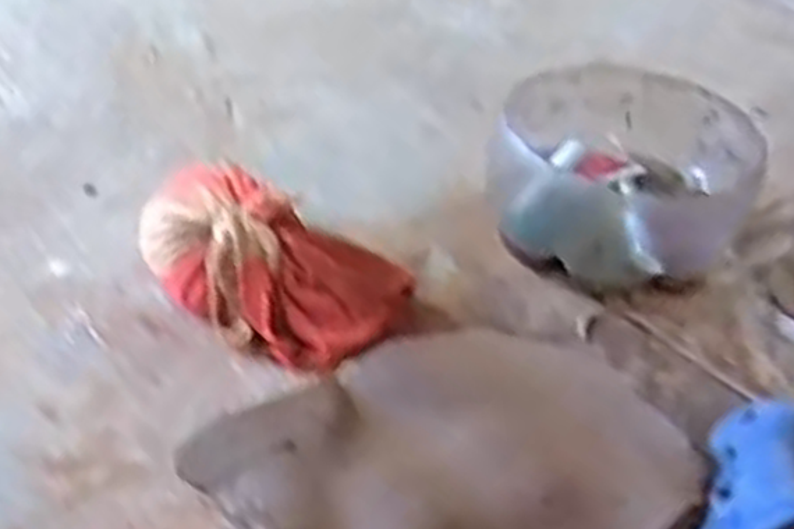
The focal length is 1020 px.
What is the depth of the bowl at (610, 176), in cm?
100.1
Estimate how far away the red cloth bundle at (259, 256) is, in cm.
92.9
